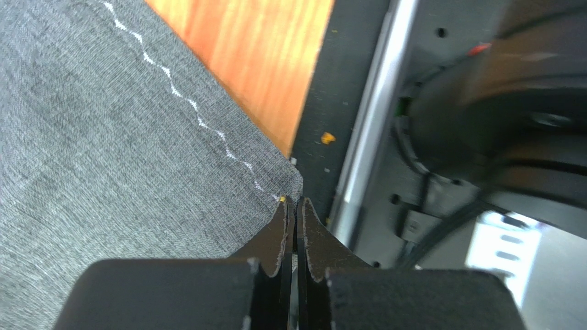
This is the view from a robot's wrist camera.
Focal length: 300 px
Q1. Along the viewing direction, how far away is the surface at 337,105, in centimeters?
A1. Approximately 19 centimeters

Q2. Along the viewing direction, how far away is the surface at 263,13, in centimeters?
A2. Approximately 17 centimeters

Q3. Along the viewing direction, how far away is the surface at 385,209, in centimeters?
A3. Approximately 17 centimeters

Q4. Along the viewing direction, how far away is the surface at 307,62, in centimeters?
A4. Approximately 17 centimeters

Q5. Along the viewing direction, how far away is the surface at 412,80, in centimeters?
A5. Approximately 17 centimeters

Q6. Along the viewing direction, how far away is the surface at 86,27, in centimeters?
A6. Approximately 16 centimeters

